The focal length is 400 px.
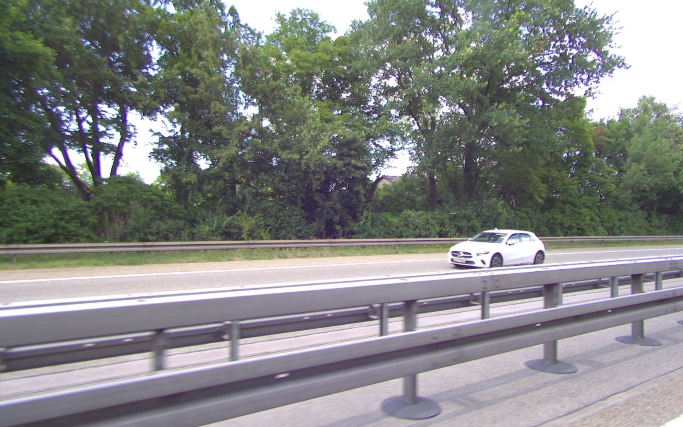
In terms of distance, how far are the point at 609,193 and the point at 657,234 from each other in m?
6.16

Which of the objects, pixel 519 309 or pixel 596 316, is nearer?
pixel 596 316

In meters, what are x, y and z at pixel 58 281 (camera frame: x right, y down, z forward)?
(-7.25, 1.67, 9.86)

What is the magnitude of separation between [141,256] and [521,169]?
2806 centimetres

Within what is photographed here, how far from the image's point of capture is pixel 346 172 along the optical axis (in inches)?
857

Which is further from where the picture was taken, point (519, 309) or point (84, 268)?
point (84, 268)

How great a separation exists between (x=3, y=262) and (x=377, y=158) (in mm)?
21262

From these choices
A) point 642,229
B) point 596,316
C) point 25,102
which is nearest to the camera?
point 596,316

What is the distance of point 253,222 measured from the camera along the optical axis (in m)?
19.5

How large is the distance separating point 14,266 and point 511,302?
1434cm

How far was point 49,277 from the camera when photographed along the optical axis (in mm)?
10223

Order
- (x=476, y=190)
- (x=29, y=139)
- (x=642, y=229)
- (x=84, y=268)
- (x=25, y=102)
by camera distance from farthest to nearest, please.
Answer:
(x=642, y=229) → (x=476, y=190) → (x=25, y=102) → (x=29, y=139) → (x=84, y=268)

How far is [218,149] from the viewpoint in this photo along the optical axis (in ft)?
63.0

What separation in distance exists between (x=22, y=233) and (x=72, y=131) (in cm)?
951

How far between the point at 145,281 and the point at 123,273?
190 cm

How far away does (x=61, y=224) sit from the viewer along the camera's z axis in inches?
599

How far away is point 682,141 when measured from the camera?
40760 millimetres

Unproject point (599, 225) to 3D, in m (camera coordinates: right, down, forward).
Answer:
(22.86, 1.05, 35.73)

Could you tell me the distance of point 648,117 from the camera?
42.0 meters

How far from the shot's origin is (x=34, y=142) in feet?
48.5

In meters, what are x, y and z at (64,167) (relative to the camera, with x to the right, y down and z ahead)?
(-15.71, -2.49, 21.92)

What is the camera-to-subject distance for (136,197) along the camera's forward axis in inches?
741
